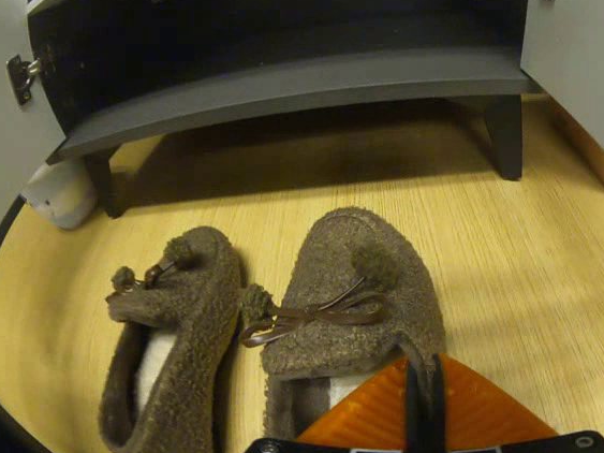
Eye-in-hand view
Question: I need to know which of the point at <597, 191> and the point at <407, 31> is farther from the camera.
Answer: the point at <407, 31>

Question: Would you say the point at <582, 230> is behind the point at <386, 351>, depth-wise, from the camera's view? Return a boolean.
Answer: true

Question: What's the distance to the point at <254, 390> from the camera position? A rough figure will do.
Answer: 10 inches

